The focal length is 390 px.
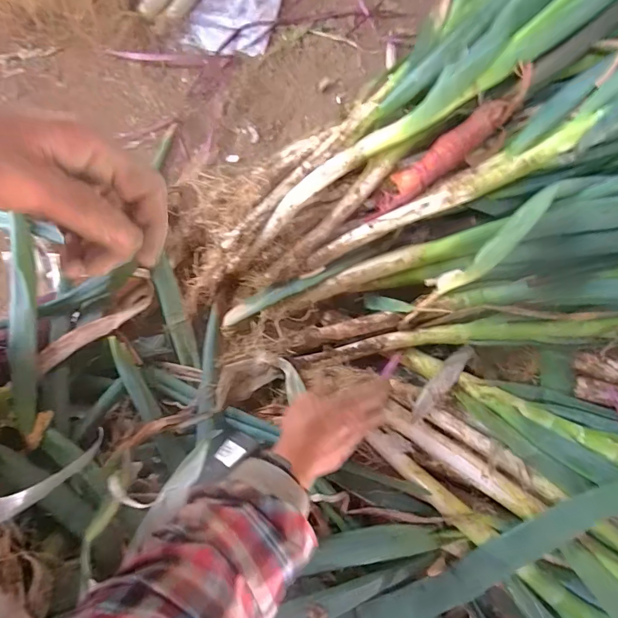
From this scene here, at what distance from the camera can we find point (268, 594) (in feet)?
0.817

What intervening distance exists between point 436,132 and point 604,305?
300 mm

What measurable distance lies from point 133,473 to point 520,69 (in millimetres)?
649

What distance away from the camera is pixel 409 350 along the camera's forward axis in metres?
0.538

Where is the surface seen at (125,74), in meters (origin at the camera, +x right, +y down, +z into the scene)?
(-0.323, -0.412, 0.691)

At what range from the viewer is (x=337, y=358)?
1.745 feet

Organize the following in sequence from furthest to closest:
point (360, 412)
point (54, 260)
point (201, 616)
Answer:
1. point (54, 260)
2. point (360, 412)
3. point (201, 616)

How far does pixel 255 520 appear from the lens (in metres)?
0.260

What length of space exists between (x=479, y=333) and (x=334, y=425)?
0.256 m

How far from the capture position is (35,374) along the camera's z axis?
47.9cm

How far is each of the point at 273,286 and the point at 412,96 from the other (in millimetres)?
318

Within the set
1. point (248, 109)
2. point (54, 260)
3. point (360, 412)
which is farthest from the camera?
point (248, 109)

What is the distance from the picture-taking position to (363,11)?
0.722 metres

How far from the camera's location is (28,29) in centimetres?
69.2

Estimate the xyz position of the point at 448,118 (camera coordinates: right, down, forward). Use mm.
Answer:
(176, -239, 494)

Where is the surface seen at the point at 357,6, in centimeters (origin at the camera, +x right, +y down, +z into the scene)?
(9.0, -56.0, 72.6)

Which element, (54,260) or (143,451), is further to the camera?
(54,260)

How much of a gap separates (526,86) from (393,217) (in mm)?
212

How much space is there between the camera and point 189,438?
51.1 cm

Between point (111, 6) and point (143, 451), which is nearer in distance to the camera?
point (143, 451)

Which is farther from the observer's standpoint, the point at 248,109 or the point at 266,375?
the point at 248,109

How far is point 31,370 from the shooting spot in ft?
1.571

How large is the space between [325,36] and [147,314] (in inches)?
23.04
